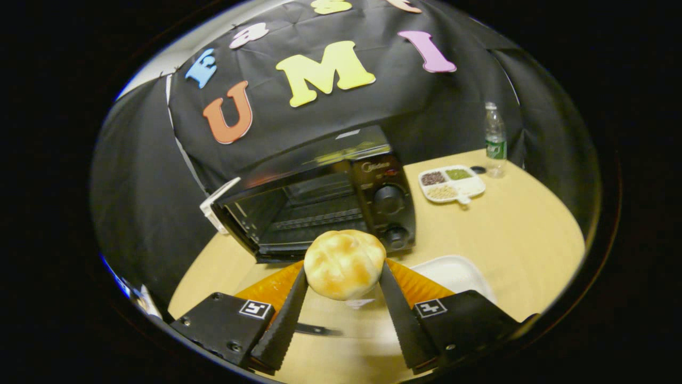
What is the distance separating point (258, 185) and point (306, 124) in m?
0.476

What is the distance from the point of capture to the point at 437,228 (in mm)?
294

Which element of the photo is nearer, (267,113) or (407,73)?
(407,73)

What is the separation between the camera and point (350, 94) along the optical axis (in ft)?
1.753

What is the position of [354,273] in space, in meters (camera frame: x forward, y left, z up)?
(0.110, -0.009, -0.063)

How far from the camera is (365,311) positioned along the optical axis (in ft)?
0.638

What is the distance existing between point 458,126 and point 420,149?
22.1 centimetres

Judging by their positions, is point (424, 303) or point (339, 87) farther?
point (339, 87)

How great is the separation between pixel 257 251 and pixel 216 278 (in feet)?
0.813

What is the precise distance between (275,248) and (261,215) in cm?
9.6

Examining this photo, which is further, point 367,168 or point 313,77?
point 313,77

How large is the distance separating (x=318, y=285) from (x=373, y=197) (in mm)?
137

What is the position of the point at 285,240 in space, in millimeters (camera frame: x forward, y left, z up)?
(325, 115, -105)

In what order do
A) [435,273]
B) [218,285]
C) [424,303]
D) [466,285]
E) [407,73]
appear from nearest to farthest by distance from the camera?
[424,303] < [466,285] < [435,273] < [218,285] < [407,73]

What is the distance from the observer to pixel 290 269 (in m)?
0.127

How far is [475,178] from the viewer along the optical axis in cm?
34.1

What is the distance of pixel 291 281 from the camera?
107mm

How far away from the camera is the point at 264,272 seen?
0.325 meters

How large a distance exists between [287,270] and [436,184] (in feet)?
1.302

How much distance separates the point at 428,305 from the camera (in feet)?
0.202

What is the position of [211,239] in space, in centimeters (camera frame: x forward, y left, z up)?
(58.5, 59.8, -23.0)

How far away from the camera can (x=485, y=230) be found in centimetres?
23.1

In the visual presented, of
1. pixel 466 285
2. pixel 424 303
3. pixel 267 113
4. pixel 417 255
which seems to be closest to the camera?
pixel 424 303
